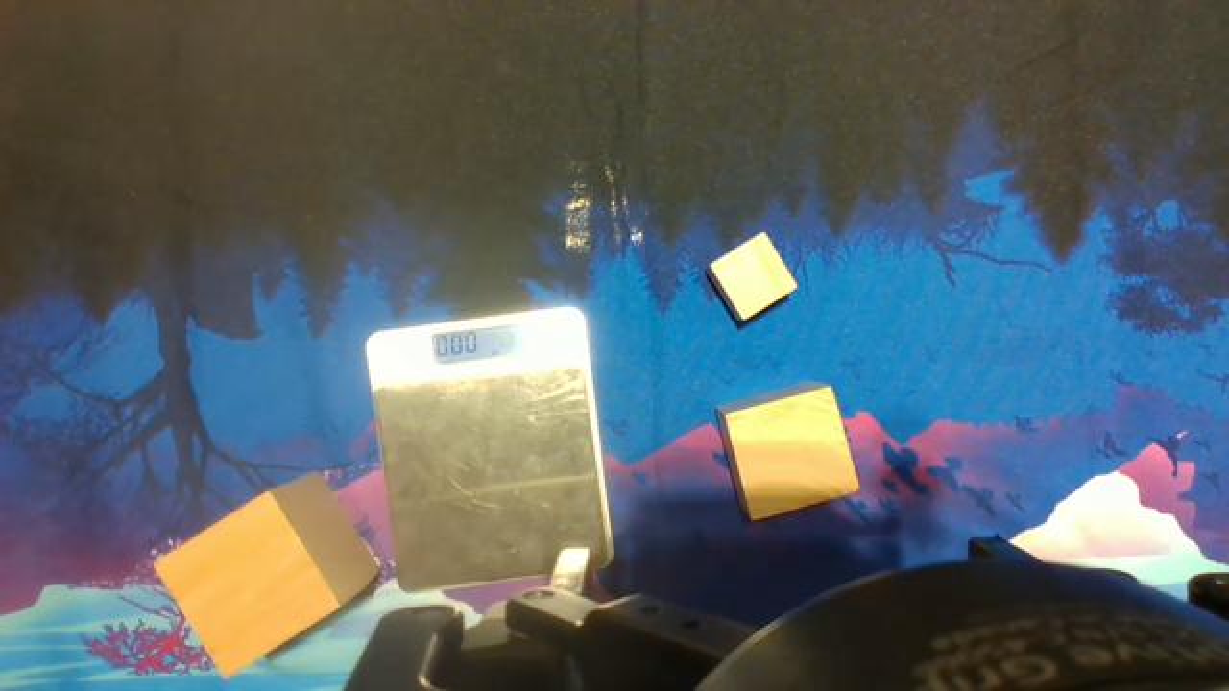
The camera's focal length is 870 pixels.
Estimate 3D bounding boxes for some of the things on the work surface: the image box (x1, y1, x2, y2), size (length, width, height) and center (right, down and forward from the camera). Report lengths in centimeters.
1. wooden block: [156, 472, 378, 676], [6.5, 5.8, 5.8], [-15.3, 10.0, 40.1] cm
2. silver digital scale: [367, 307, 613, 591], [12.4, 10.4, 1.5], [-5.9, 4.9, 42.0] cm

